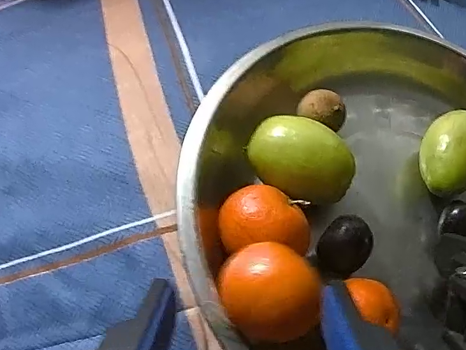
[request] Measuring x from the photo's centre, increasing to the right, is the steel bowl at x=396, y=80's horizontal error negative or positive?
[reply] positive
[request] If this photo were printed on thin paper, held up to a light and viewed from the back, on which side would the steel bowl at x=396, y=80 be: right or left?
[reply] left
